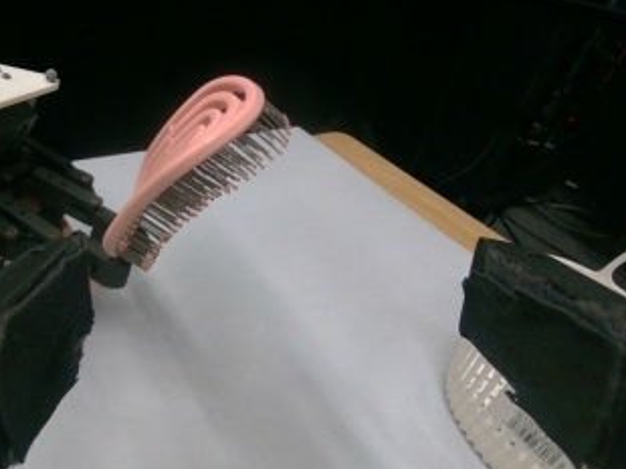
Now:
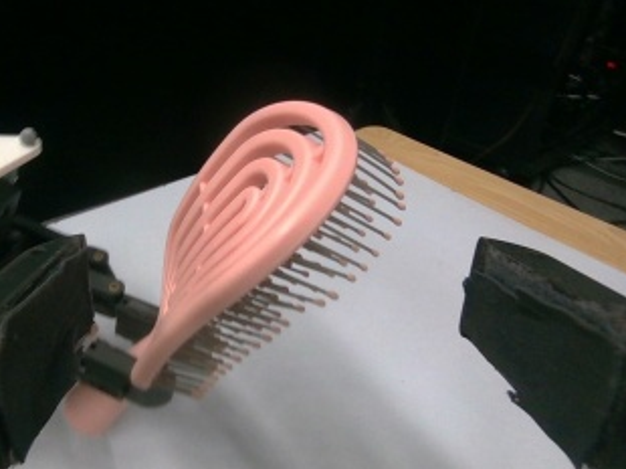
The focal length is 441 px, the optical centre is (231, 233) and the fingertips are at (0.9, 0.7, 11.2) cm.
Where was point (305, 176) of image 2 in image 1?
[229, 117]
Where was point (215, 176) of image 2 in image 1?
[180, 120]
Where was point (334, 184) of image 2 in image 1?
[241, 122]
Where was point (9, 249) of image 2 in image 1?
[18, 159]
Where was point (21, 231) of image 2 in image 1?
[30, 148]
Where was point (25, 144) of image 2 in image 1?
[48, 80]
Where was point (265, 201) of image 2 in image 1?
[205, 131]
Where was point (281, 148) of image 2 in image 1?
[224, 104]
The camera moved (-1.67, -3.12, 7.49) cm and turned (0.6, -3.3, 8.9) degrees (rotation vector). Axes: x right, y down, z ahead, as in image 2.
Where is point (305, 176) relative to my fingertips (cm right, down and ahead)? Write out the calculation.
Same point in image 1: (229, 117)
Lens distortion: small
Without the rotation = (229, 117) rotated by (-0.6, 3.3, -8.9) degrees = (237, 122)
Shift in x = 237 - 305 = -68 px
Pixels from centre = 237 - 231 = 6 px
Depth = (focal length * move right - pixels from centre * move ahead) / shift = (441 * (-1.67) - 6 * 7.49) / (-68) = (-736.47 - 44.94) / (-68) = -781.41 / (-68) = 11.5 cm
Right of the camera = (x - centre x) * depth / focal length = (305 - 231) * 11.5 / 441 = 1.9 cm
Down from the camera = (y - centre y) * depth / focal length = (176 - 233) * 11.5 / 441 = -1.5 cm
From the fingertips = (right, down, depth) - fingertips = (1.9, -1.5, 11.5) - (0.9, 0.7, 11.2) = (1.0, -2.2, 0.3) cm
If I closed now, would that point be between the fingertips? no
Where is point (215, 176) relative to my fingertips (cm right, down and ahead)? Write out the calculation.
Same point in image 1: (180, 120)
Lens distortion: small
Without the rotation = (180, 120) rotated by (-0.6, 3.3, -8.9) degrees = (189, 133)
Shift in y = 133 - 176 = -43 px
Pixels from centre = 133 - 233 = -100 px
Depth = (focal length * move down - pixels from centre * move ahead) / shift = (441 * (-3.12) - (-100) * 7.49) / (-43) = (-1375.92 - (-749)) / (-43) = -626.92 / (-43) = 14.6 cm
Right of the camera = (x - centre x) * depth / focal length = (215 - 231) * 14.6 / 441 = -0.5 cm
Down from the camera = (y - centre y) * depth / focal length = (176 - 233) * 14.6 / 441 = -1.9 cm
From the fingertips = (right, down, depth) - fingertips = (-0.5, -1.9, 14.6) - (0.9, 0.7, 11.2) = (-1.4, -2.6, 3.4) cm
If I closed now, would that point be between the fingertips? no
